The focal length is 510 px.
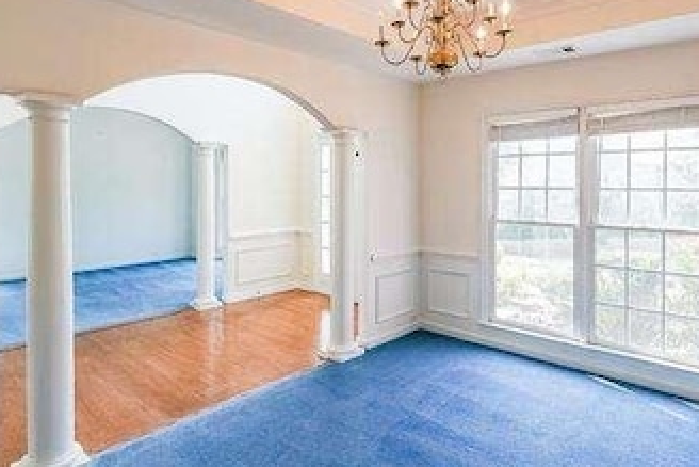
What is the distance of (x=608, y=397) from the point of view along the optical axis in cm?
361

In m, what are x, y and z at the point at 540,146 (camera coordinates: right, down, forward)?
(1.64, -0.76, 4.23)

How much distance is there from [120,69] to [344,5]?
4.69 feet

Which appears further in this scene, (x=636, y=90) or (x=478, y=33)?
(x=636, y=90)

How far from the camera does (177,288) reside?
25.0ft

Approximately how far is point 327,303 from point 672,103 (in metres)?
4.42

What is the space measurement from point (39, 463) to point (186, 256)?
7.90 m

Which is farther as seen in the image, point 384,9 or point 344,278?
point 344,278

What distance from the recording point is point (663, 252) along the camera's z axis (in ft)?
11.9

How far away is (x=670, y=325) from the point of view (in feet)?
12.0

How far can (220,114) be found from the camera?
20.7ft

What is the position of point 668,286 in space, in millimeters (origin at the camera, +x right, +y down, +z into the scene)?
(2327, 371, 3637)

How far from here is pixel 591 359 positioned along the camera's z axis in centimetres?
405

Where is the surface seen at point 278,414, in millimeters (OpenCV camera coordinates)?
(-447, 1156, 3507)

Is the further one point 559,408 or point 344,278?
point 344,278

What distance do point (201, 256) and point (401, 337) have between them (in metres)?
2.80

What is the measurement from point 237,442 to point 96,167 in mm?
7500

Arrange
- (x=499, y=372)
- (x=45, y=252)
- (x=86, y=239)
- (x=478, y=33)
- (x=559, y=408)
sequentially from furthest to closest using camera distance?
(x=86, y=239)
(x=499, y=372)
(x=559, y=408)
(x=45, y=252)
(x=478, y=33)

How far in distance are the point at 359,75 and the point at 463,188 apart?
1.43m

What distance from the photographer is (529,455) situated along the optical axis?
2948 mm

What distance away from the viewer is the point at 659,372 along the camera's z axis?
146 inches

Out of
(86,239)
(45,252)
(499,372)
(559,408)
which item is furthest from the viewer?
(86,239)

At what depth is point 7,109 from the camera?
6482mm
